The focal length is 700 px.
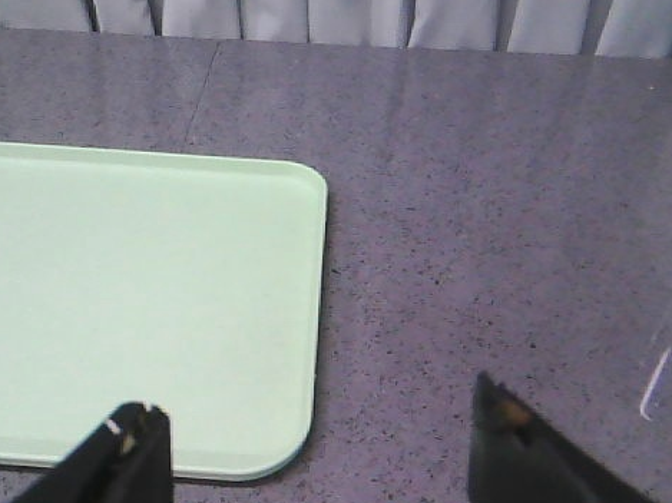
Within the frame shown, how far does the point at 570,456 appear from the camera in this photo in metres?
0.09

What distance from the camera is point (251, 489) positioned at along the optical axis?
0.33m

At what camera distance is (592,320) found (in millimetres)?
428

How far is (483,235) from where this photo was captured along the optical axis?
0.49 meters

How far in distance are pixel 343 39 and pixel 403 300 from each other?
0.38 metres

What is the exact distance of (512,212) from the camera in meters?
0.51

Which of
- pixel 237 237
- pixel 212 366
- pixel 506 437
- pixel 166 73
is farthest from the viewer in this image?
pixel 166 73

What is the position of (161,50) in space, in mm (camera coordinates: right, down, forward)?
(-170, -195, 682)

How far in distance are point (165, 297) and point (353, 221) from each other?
14.4cm

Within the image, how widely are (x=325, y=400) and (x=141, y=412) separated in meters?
0.27

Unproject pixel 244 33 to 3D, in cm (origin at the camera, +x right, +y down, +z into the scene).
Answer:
(-9.4, -22.2, 71.9)

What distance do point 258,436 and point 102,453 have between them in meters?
0.26

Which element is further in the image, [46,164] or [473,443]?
[46,164]

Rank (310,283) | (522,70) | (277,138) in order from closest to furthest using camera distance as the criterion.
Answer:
(310,283) → (277,138) → (522,70)

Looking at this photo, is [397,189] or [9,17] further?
[9,17]

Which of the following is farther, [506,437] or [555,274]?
[555,274]

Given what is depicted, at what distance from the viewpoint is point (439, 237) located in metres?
0.48

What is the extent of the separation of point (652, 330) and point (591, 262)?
6.2 cm

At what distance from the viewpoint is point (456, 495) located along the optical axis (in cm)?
33.2

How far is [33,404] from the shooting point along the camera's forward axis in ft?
1.15

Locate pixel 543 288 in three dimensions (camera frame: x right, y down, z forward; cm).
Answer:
(12.9, 2.3, 44.7)

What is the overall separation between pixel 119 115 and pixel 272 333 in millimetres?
283

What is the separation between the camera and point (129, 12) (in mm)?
706
